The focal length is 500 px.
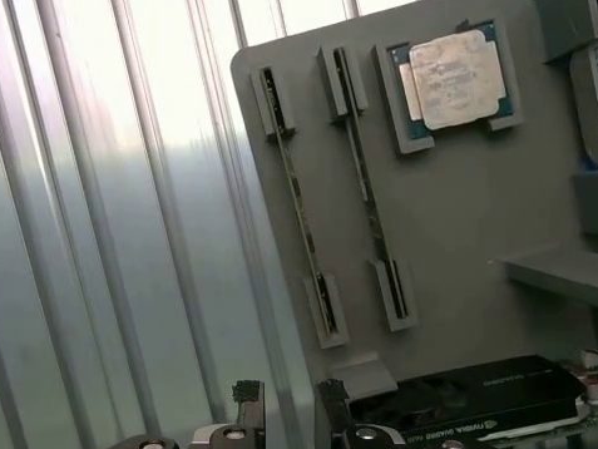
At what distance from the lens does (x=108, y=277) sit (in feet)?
0.88

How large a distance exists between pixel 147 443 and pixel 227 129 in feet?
0.64

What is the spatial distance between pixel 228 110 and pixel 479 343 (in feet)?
0.61

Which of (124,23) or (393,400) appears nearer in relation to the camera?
(393,400)

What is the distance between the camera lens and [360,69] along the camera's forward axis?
0.862 ft

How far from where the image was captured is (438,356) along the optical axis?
27.2cm

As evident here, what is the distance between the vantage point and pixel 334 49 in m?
0.24

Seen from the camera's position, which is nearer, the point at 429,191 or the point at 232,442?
the point at 232,442

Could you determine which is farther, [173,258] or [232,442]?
[173,258]

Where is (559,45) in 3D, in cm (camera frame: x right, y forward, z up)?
(12.9, 25.6, 8.8)

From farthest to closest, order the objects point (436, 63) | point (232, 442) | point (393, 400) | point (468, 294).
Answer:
point (468, 294)
point (436, 63)
point (393, 400)
point (232, 442)

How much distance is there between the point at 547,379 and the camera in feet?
0.72

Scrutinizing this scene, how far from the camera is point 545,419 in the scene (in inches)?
7.96

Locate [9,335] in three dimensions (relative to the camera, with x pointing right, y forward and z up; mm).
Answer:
(-166, 268, -63)

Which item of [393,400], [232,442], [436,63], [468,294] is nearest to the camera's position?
[232,442]

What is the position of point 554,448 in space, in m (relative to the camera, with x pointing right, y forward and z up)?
(0.148, 0.290, -0.130)

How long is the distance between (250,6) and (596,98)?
0.18 meters

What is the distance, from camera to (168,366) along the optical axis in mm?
273

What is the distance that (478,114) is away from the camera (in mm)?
255

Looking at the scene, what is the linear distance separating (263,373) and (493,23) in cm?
21.9

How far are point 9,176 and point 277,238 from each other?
154 mm

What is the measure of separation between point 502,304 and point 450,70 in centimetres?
12.6

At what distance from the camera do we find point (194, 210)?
27.0 centimetres
